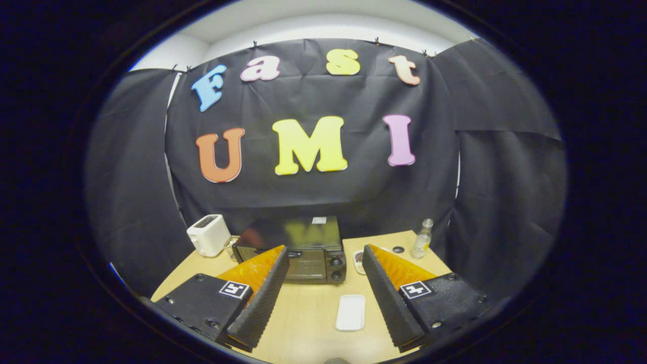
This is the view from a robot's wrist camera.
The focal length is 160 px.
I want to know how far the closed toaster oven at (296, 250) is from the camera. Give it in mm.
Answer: That's 406 mm.
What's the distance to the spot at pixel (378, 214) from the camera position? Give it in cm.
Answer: I'd estimate 86 cm.
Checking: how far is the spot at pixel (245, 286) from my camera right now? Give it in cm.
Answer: Approximately 7 cm.
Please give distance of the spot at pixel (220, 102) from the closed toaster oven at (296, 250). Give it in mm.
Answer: I'd say 964 mm.
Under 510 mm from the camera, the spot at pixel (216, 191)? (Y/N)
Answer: N.
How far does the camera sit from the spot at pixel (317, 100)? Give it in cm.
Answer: 73 cm or so.
